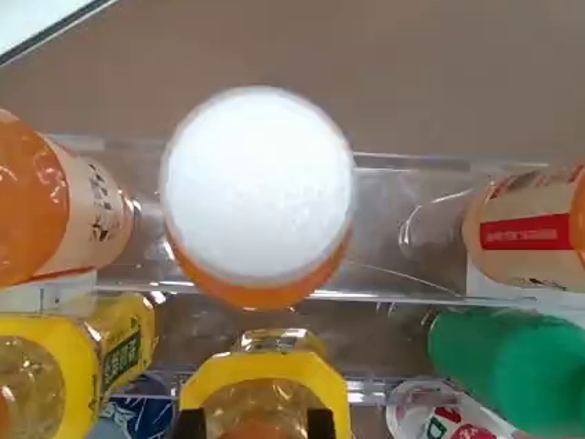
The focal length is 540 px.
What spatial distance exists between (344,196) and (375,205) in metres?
0.201

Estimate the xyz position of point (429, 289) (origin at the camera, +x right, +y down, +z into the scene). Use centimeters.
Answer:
(7.8, 4.0, 30.3)

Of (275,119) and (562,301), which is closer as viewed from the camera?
(275,119)

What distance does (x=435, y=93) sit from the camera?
498 mm

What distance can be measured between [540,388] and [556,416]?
1.5 cm

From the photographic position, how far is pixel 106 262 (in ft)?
0.893

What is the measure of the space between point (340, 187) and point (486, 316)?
262 millimetres

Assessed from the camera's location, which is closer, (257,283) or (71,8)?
(257,283)

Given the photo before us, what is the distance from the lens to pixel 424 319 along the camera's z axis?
1.459 ft

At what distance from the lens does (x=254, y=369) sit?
0.595 ft

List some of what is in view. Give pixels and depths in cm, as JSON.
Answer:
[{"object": "green bottle", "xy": [534, 387], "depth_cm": 26.1}]

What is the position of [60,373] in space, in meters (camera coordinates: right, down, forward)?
(-0.091, 0.060, 0.205)

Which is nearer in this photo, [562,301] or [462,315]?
[562,301]

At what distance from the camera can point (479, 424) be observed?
35.0 cm

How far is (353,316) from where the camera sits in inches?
17.64

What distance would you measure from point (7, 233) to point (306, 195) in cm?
10.7

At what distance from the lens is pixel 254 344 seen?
0.775ft

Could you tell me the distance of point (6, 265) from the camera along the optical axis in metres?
0.169
